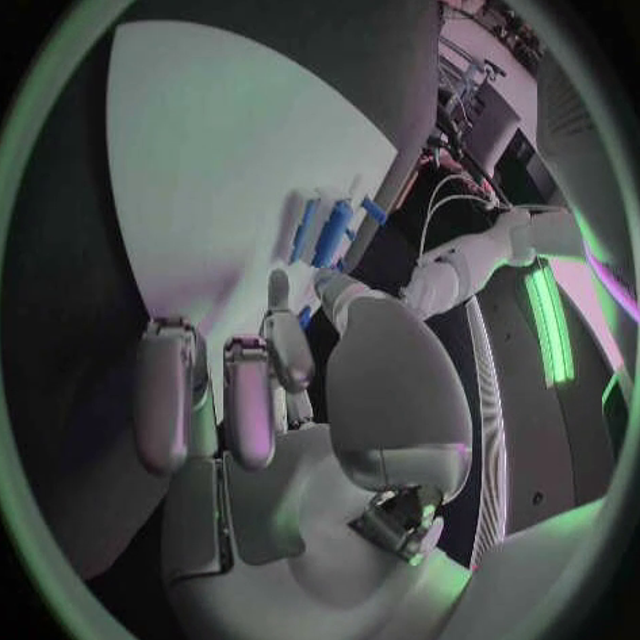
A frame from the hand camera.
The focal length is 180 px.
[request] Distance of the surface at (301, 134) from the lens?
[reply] 9.2 centimeters
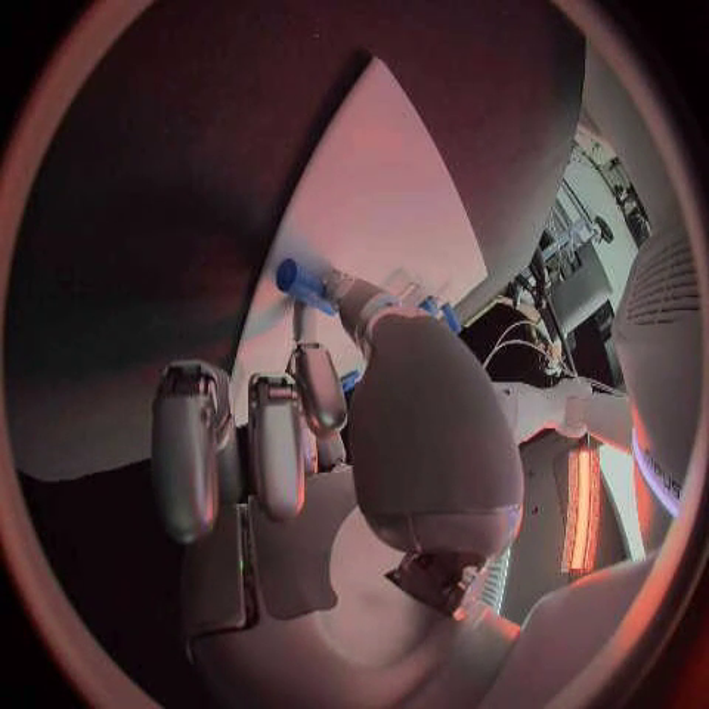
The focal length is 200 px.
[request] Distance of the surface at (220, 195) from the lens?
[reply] 5.9 centimeters
